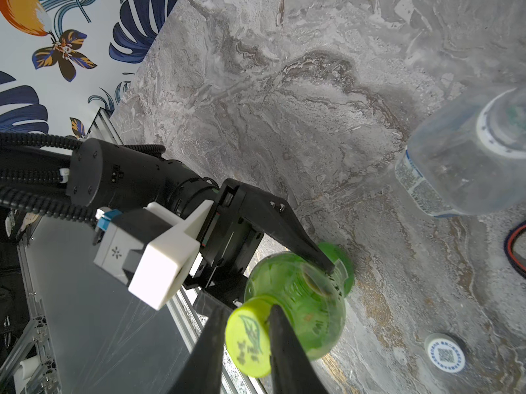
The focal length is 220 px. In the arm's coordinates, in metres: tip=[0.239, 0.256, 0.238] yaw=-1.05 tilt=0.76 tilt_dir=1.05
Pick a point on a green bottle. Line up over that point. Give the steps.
Green bottle: pixel (287, 282)
Going straight down, the gripper lands at: (255, 313)
Error right in the picture ≈ 0.005 m
Error up in the picture ≈ 0.006 m
Picture right, in the arm's axes = (cos(yaw), sin(yaw)) = (cos(-1.05), sin(-1.05)) = (0.498, -0.867)
Picture up, in the arm's axes = (-sin(yaw), cos(yaw)) = (0.867, 0.498)
Move = error right * picture right + error up * picture up = 0.005 * (0.498, -0.867) + 0.006 * (0.867, 0.498) = (0.008, -0.001) m
Target = tip + move = (0.239, 0.256) + (0.008, -0.001) = (0.247, 0.255) m
Length of the move = sqrt(0.008^2 + (-0.001)^2) = 0.008 m
Lined up already (within 0.02 m)? 0.008 < 0.02, so yes
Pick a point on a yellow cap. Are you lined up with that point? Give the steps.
Yellow cap: pixel (248, 341)
Going straight down, the gripper lands at: (255, 313)
Error right in the picture ≈ -0.004 m
Error up in the picture ≈ -0.013 m
Picture right, in the arm's axes = (cos(yaw), sin(yaw)) = (cos(-1.05), sin(-1.05)) = (0.498, -0.867)
Picture up, in the arm's axes = (-sin(yaw), cos(yaw)) = (0.867, 0.498)
Move = error right * picture right + error up * picture up = -0.004 * (0.498, -0.867) + (-0.013) * (0.867, 0.498) = (-0.013, -0.003) m
Target = tip + move = (0.239, 0.256) + (-0.013, -0.003) = (0.226, 0.253) m
Length of the move = sqrt((-0.013)^2 + (-0.003)^2) = 0.013 m
Lined up (within 0.02 m)? 0.013 < 0.02, so yes
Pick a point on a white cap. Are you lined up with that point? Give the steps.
White cap: pixel (445, 353)
Going straight down, the gripper lands at: (255, 313)
Error right in the picture ≈ 0.117 m
Error up in the picture ≈ -0.077 m
Picture right, in the arm's axes = (cos(yaw), sin(yaw)) = (cos(-1.05), sin(-1.05)) = (0.498, -0.867)
Picture up, in the arm's axes = (-sin(yaw), cos(yaw)) = (0.867, 0.498)
Move = error right * picture right + error up * picture up = 0.117 * (0.498, -0.867) + (-0.077) * (0.867, 0.498) = (-0.008, -0.140) m
Target = tip + move = (0.239, 0.256) + (-0.008, -0.140) = (0.231, 0.116) m
Length of the move = sqrt((-0.008)^2 + (-0.140)^2) = 0.140 m
Lined up (within 0.02 m)? 0.140 >= 0.02, so no
